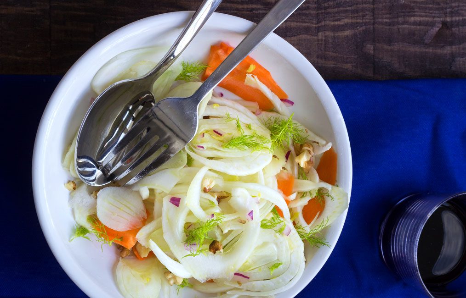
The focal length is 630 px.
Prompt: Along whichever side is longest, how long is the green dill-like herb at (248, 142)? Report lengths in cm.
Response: Roughly 3.4 cm at its longest.

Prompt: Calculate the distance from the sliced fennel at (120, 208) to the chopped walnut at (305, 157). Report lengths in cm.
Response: I get 14.2 cm.

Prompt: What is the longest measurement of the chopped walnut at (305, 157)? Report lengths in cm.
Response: Approximately 2.3 cm.

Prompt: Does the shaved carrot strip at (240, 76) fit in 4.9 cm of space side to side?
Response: yes

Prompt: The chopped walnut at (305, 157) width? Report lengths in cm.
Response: Approximately 1.4 cm.

